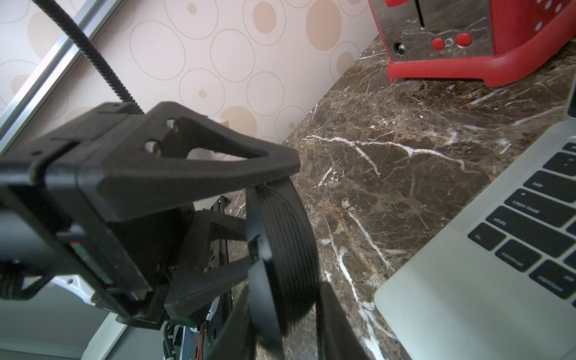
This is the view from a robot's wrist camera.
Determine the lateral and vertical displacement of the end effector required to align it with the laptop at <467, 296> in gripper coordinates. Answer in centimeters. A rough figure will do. Right: 13 centimetres; down: 5 centimetres
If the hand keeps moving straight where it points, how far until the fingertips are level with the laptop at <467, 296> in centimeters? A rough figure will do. 3 centimetres
